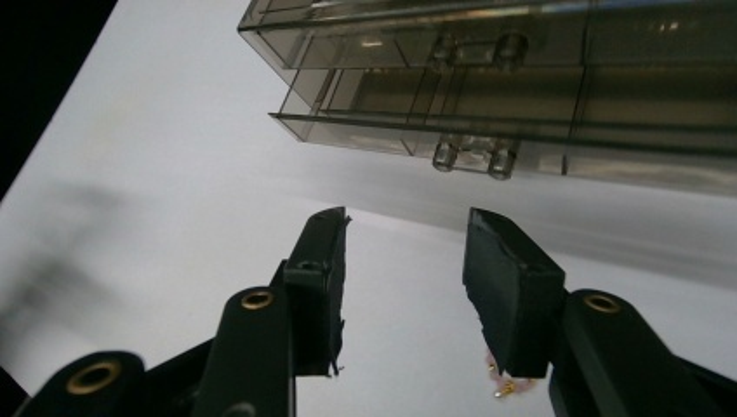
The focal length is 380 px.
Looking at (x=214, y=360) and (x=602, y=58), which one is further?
(x=602, y=58)

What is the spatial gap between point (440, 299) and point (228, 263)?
6.34 inches

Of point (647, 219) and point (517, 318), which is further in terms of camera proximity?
point (647, 219)

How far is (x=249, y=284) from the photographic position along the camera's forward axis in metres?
0.262

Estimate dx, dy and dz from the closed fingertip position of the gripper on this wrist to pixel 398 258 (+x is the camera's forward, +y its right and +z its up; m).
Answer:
(0.107, 0.009, -0.022)

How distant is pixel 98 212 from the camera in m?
0.381

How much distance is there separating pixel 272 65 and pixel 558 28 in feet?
0.472

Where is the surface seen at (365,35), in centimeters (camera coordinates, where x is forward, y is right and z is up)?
(15.9, -0.1, 7.3)

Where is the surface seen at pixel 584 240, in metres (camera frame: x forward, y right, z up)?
(0.180, 0.104, -0.015)

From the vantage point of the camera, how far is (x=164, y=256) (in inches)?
12.29

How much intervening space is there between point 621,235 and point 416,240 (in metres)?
0.100

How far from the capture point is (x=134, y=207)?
0.356m

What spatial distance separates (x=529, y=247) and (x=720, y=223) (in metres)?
0.141

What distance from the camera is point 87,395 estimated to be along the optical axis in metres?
0.051

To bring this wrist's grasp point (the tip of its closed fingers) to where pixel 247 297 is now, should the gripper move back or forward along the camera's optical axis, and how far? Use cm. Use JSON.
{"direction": "back", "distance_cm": 4.3}

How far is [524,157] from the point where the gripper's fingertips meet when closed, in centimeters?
7.5

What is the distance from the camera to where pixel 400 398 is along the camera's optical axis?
0.633 ft

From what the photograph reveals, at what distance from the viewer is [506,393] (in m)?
0.173

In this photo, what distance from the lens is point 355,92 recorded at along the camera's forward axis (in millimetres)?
209

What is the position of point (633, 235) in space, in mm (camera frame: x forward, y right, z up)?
(172, 121, -12)

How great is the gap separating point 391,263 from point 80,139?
1.472 ft

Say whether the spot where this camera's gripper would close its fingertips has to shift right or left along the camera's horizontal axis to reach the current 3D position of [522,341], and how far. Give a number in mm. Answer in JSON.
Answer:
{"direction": "right", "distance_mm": 21}

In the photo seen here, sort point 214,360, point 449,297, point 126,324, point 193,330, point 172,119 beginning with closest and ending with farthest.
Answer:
point 214,360
point 449,297
point 193,330
point 126,324
point 172,119

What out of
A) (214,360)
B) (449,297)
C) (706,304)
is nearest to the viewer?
(214,360)

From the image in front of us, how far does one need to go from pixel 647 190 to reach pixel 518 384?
0.108 m

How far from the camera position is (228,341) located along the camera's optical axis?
0.191 ft

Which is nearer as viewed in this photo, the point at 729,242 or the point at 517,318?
the point at 517,318
